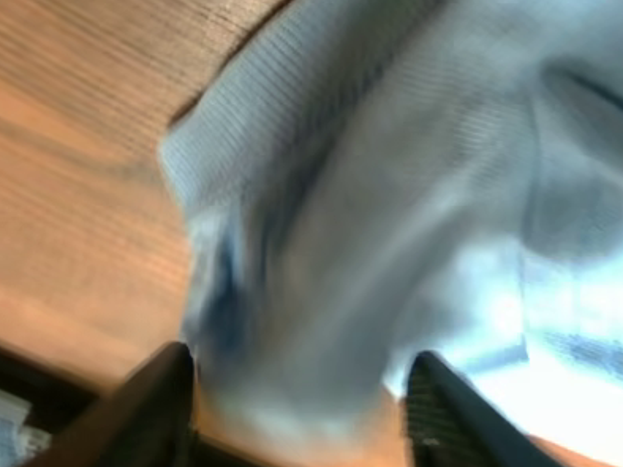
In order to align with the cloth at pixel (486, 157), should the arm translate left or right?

Right

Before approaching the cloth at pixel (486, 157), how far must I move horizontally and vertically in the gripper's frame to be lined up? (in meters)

Right by 0.031 meters / up by 0.039 meters

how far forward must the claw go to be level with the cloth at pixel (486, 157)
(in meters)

0.008 meters

